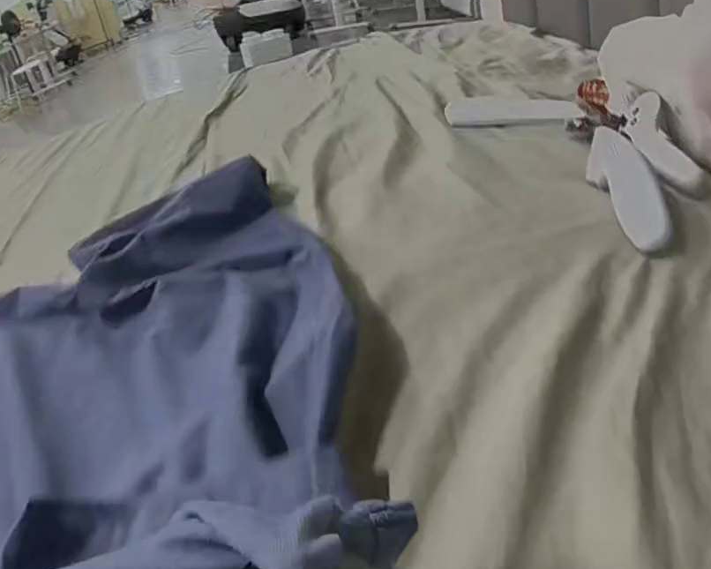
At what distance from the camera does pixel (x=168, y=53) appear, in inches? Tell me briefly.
The camera is separated from pixel (x=168, y=53) by 183 in.
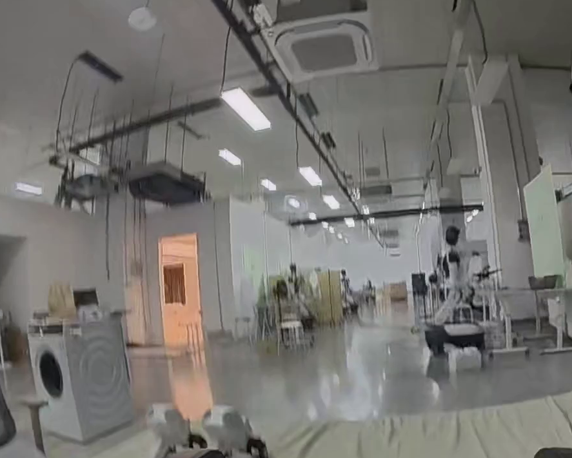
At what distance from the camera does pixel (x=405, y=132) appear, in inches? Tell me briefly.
The camera is separated from pixel (x=405, y=132) by 329 in.
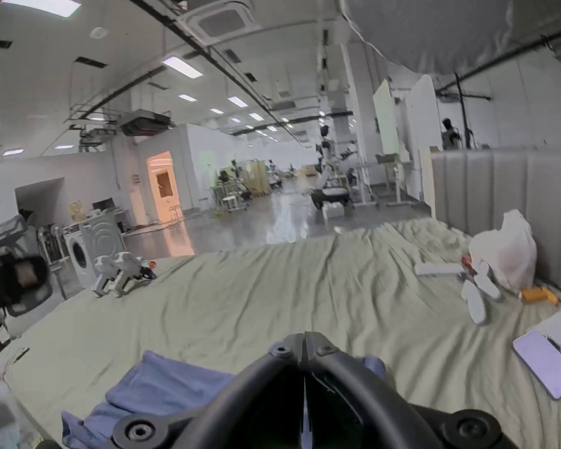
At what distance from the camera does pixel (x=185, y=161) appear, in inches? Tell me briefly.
The camera is separated from pixel (x=185, y=161) by 276 in.
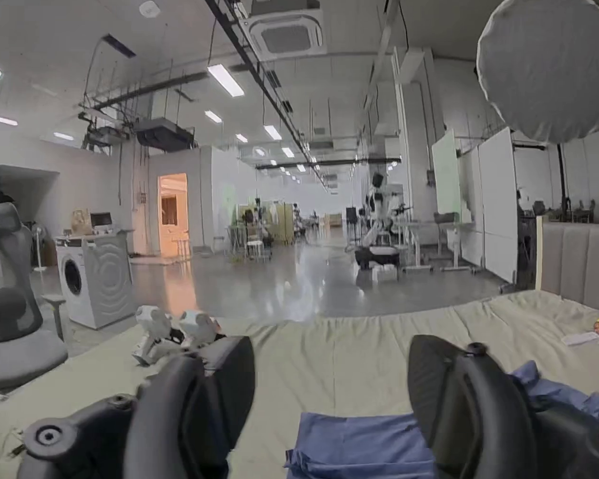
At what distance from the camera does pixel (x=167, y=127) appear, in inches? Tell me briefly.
The camera is separated from pixel (x=167, y=127) by 237 in.
